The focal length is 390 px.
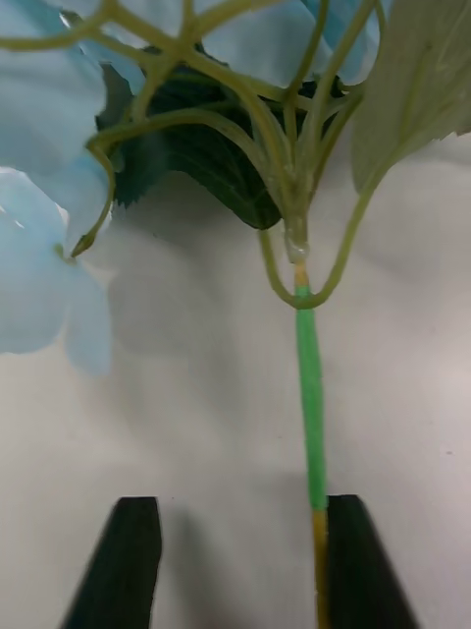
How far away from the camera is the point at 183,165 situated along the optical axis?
0.397ft

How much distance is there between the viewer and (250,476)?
11.1 centimetres

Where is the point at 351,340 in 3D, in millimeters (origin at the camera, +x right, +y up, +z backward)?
(33, -7, -105)

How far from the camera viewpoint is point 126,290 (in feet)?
0.397

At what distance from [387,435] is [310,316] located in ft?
0.123

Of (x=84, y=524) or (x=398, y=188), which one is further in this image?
(x=84, y=524)

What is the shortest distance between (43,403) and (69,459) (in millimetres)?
20

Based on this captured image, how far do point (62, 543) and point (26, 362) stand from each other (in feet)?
0.200

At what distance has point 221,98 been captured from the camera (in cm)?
11.1

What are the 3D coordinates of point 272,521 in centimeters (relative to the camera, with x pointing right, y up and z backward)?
(1.2, -5.9, -11.0)

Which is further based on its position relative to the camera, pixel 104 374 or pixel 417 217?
pixel 104 374

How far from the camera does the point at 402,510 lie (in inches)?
4.00

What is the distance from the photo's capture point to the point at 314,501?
0.344ft

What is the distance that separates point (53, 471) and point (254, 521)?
0.224ft

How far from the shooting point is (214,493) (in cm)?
11.4

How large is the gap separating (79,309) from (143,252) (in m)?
0.028

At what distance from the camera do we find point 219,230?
115mm

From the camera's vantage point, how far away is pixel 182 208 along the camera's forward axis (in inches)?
4.63

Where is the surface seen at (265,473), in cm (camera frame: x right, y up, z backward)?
(1.0, -4.5, -11.0)

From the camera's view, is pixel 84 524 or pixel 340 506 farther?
pixel 84 524

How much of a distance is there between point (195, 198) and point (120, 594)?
0.334 feet
